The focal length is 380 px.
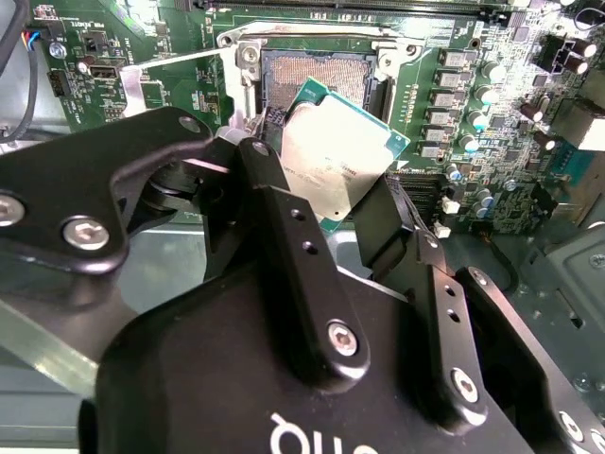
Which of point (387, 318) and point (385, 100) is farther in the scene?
point (385, 100)

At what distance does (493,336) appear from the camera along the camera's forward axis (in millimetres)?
108

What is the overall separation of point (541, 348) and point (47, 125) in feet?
0.918

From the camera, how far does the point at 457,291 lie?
101mm

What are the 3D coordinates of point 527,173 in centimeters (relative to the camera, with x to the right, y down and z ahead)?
(14.6, -3.3, 23.8)

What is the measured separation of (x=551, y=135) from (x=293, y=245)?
0.692ft

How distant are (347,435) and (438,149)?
0.638ft

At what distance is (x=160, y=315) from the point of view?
6.2 cm

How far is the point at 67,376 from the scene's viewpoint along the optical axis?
0.200 ft

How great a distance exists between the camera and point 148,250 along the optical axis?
0.244 m

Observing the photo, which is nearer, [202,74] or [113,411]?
[113,411]

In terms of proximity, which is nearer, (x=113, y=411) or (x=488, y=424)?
(x=113, y=411)

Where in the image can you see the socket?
[317,77]

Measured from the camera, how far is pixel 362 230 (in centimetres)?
15.3

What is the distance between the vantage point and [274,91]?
20.3cm

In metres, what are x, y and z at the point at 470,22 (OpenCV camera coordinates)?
(0.085, -0.101, 0.184)

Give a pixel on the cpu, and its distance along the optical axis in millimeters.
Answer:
(333,142), 145 millimeters

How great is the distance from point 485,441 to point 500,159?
0.201 metres

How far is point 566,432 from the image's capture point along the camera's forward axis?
3.14 inches
